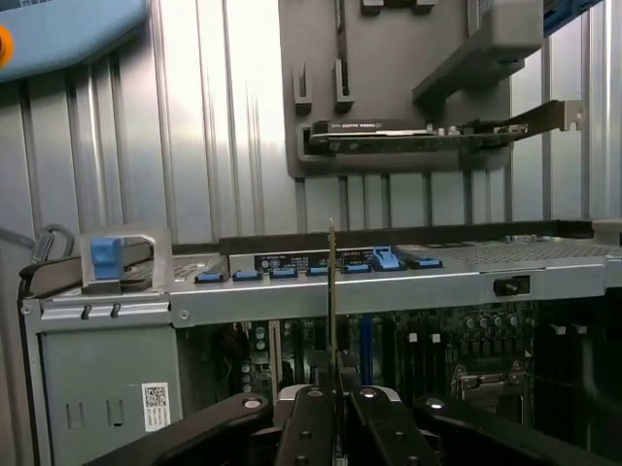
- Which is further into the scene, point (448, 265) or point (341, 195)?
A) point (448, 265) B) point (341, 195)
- B
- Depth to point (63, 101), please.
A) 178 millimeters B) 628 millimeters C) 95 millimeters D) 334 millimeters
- D
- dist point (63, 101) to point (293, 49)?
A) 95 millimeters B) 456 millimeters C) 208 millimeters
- C
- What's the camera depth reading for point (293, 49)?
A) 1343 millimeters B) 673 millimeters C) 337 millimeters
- C
